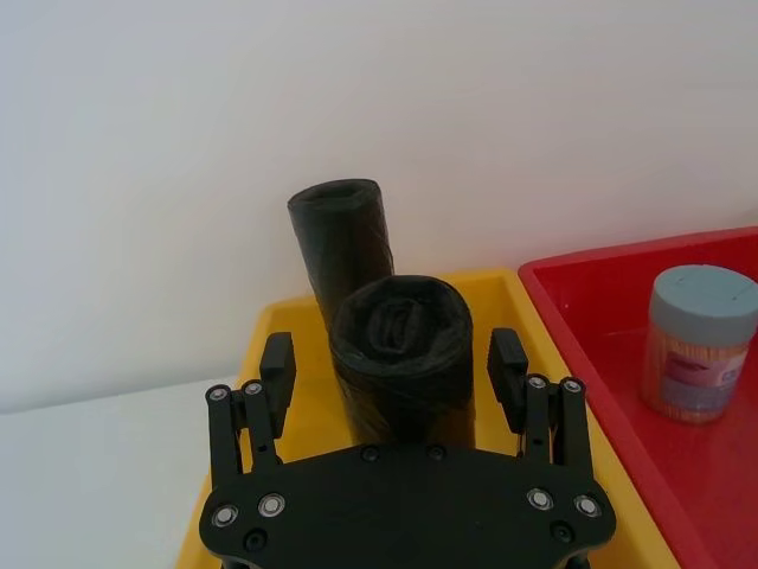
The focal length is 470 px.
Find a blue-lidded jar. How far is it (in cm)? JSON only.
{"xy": [701, 343], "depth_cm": 25.0}
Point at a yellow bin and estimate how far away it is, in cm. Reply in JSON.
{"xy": [276, 319], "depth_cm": 34.4}
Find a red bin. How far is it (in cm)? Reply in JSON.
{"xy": [640, 251], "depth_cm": 33.2}
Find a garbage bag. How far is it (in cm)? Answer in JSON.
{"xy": [404, 356], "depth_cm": 12.4}
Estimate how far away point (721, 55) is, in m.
0.294
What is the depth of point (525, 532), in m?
0.099
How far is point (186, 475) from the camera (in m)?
0.323
